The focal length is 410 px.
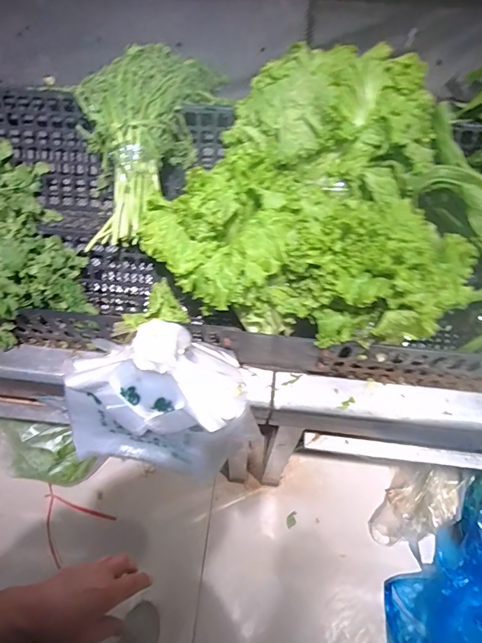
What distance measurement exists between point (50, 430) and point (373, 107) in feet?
4.078

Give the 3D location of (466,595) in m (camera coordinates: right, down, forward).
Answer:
(0.598, 0.726, 1.103)

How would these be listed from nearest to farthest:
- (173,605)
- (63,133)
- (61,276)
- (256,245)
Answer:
(256,245)
(61,276)
(63,133)
(173,605)

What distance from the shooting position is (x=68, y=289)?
25.32 inches

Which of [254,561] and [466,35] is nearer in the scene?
[466,35]

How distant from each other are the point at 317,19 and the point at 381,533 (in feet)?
4.560

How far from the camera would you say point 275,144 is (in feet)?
1.742

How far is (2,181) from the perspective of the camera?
27.23 inches

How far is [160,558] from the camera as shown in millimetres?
1302

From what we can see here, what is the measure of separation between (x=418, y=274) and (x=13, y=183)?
2.164 ft

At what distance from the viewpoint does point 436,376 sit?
642mm

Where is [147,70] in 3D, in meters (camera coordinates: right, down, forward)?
(-0.141, -0.378, 0.610)

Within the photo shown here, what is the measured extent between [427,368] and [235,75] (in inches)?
23.88

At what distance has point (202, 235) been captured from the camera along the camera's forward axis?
50.5 centimetres

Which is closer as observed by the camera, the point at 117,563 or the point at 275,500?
the point at 117,563

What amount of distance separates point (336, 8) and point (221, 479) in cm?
130.3

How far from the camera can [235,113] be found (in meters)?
0.607

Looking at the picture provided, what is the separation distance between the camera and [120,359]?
61.0 centimetres

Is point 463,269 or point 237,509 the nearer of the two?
point 463,269

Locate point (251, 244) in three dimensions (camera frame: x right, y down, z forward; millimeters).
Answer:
(12, -93, 492)

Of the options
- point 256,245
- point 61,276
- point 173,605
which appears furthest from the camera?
point 173,605

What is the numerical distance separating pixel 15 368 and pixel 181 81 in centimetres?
53.3

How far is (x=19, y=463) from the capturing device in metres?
1.267
